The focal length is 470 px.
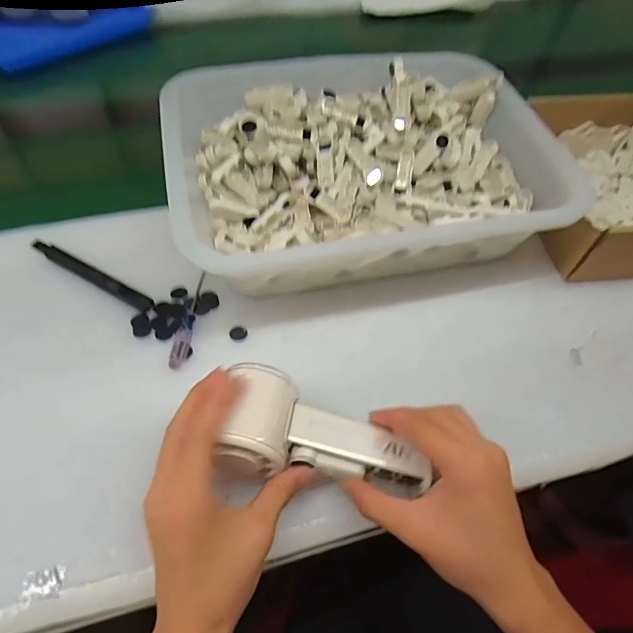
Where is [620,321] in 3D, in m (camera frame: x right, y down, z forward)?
(0.275, 0.005, 0.424)

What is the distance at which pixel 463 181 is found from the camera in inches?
17.81

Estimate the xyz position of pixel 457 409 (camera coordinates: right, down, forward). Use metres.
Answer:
(0.093, 0.061, 0.310)

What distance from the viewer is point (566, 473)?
1.144ft

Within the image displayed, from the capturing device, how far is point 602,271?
17.03 inches

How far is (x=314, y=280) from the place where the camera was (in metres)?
0.406

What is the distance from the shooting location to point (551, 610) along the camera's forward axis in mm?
259

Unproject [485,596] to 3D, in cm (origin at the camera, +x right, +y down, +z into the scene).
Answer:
(9.4, 15.7, 26.2)

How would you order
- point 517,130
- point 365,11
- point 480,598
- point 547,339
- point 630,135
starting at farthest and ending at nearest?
point 365,11
point 630,135
point 517,130
point 547,339
point 480,598

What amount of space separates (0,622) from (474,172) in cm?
50.0

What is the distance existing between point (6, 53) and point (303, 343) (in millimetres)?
570

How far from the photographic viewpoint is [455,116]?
0.482 m

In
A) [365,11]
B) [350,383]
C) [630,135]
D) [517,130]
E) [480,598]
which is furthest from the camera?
[365,11]

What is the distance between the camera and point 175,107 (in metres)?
0.441

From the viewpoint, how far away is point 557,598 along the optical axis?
27.0cm

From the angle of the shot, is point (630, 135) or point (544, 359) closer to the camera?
point (544, 359)

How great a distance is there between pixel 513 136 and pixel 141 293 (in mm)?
388

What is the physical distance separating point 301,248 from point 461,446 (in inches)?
7.78

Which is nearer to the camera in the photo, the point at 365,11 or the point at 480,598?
the point at 480,598

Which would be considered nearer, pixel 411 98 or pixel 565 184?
pixel 565 184

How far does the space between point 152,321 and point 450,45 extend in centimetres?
76.9

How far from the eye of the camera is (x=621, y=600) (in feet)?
2.390

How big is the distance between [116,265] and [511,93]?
0.422 m
